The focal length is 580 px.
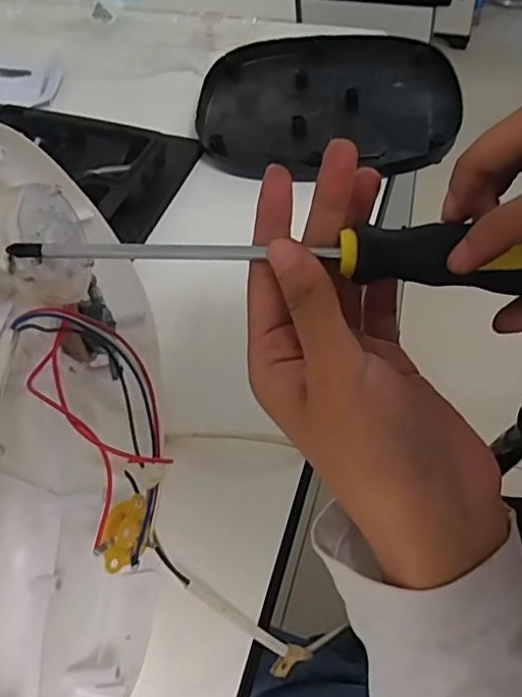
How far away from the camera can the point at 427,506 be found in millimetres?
172

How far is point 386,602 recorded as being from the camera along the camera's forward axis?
0.607ft

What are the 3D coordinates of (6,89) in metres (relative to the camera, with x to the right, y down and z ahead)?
(-0.244, -0.251, 0.554)

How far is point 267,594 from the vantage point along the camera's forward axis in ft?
0.974

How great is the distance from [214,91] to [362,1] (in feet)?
0.856

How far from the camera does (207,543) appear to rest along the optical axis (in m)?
0.310

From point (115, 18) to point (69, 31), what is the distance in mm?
59

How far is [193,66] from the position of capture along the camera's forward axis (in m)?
0.555

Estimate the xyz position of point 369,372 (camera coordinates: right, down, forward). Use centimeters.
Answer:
(3.5, 0.7, 18.1)

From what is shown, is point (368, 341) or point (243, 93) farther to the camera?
point (243, 93)

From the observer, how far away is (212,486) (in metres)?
0.326

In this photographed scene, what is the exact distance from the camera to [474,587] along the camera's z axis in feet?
0.589

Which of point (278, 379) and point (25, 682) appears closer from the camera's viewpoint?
point (278, 379)

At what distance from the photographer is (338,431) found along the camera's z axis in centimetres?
17.9

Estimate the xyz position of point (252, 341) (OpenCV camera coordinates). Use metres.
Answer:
(-0.003, -0.003, 0.214)

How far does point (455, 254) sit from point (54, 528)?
0.206 m

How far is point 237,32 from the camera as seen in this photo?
1.834 ft

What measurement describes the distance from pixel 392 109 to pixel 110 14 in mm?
315

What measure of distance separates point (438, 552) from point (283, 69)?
47.2 centimetres

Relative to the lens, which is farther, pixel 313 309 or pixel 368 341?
pixel 368 341

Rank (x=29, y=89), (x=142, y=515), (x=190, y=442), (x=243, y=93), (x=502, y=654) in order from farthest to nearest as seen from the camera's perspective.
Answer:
(x=29, y=89) > (x=243, y=93) > (x=190, y=442) > (x=142, y=515) > (x=502, y=654)

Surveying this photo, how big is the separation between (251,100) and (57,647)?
437 millimetres

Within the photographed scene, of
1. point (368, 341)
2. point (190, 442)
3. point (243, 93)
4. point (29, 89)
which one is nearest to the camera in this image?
point (368, 341)
